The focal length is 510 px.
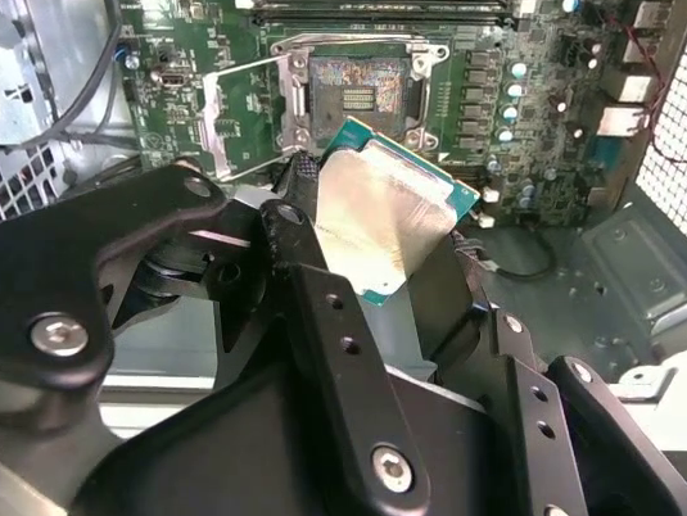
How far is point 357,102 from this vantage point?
0.307 meters

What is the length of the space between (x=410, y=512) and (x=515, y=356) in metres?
0.057

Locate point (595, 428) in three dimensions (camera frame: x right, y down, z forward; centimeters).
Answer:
(5.0, 3.4, 10.1)

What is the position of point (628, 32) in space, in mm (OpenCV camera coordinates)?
(153, -121, 269)

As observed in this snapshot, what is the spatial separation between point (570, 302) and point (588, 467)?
8.58 inches

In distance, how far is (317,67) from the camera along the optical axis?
294mm

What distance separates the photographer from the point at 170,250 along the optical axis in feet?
0.327

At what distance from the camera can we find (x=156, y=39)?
0.948 ft

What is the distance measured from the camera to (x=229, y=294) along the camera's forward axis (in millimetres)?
109

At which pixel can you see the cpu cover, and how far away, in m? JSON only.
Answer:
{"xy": [247, 116], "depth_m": 0.316}

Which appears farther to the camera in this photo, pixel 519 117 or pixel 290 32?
pixel 519 117

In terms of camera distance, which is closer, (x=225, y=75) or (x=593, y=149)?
(x=225, y=75)

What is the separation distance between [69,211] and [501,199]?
31.0cm

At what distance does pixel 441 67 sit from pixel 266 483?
0.281m

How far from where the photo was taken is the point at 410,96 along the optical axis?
0.999 feet

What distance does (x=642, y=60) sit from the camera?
27.7 cm

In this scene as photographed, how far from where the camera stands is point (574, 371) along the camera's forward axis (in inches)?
4.33

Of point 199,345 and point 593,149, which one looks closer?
point 199,345
